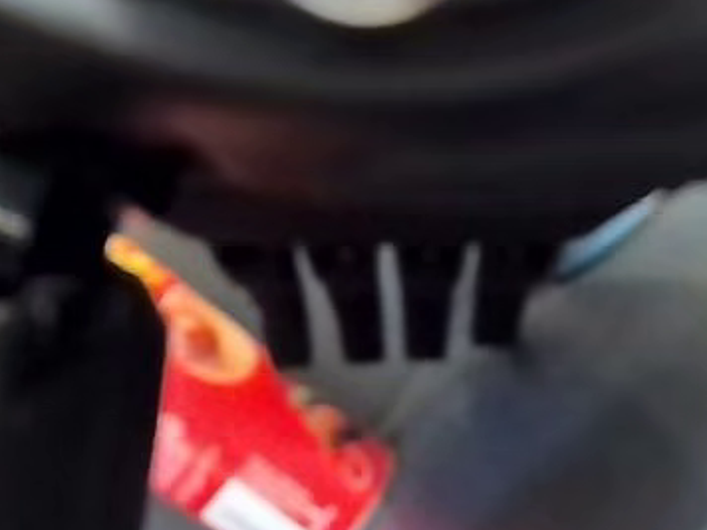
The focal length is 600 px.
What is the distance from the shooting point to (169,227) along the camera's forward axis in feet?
0.245

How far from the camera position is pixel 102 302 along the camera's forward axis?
0.064m

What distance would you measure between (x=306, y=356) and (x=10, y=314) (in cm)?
8.4

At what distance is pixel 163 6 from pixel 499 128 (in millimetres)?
28

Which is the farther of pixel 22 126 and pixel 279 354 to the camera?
pixel 279 354

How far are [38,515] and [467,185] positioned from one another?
0.056 meters

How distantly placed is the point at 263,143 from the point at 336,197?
10 millimetres

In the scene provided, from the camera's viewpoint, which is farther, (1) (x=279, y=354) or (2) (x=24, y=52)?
(1) (x=279, y=354)

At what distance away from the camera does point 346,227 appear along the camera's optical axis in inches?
2.84

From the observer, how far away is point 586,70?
5.3 cm

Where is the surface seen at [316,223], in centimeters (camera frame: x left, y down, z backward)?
(0.4, -0.5, -7.1)

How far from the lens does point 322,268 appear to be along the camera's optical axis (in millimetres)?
108

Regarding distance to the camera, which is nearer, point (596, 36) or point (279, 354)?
point (596, 36)

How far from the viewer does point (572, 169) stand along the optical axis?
6.1cm

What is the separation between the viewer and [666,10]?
2.01 inches

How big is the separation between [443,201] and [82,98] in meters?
0.034

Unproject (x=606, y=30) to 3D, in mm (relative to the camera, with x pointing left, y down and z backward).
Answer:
(-21, -19, -51)

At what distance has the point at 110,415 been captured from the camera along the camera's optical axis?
6.7cm

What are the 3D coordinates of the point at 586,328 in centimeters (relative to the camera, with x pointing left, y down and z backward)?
(-7.0, 1.9, -17.4)

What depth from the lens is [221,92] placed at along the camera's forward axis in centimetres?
5.2

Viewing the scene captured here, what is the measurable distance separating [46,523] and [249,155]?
0.044m
